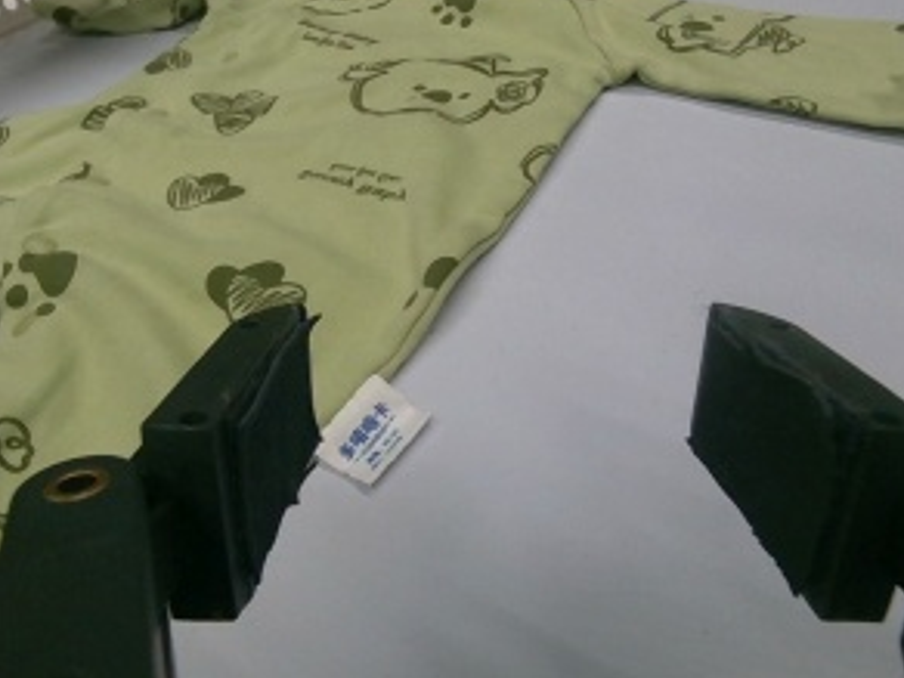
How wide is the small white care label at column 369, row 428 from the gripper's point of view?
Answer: 0.025 m
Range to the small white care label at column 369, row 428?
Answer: 0.169 m
